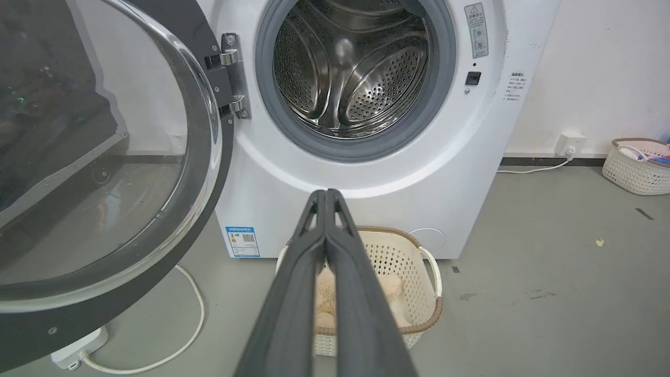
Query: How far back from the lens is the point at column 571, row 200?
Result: 0.926 m
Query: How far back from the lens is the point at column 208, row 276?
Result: 0.667 m
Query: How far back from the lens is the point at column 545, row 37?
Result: 0.380 m
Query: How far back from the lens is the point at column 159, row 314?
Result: 0.580 m
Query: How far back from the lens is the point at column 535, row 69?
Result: 0.407 m
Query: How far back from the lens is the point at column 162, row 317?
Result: 0.576 m
